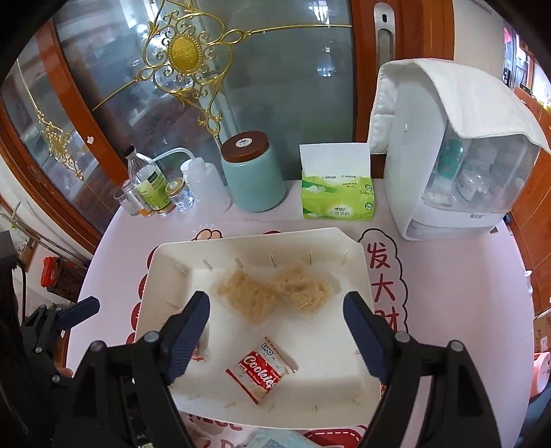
### Tell me if the teal canister would slide into a 2in opening without touching the sides.
No.

### Say how far the green tissue pack near x=337, y=184 is from the teal canister near x=249, y=162.
Approximately 5.9in.

### What distance is the white appliance from the camera at?
9.4in, roughly.

### Could you estimate how far the teal canister is from the camera?
The camera is 12.7in from the teal canister.

### The green tissue pack near x=337, y=184 — depth?
It's 13.1in away.

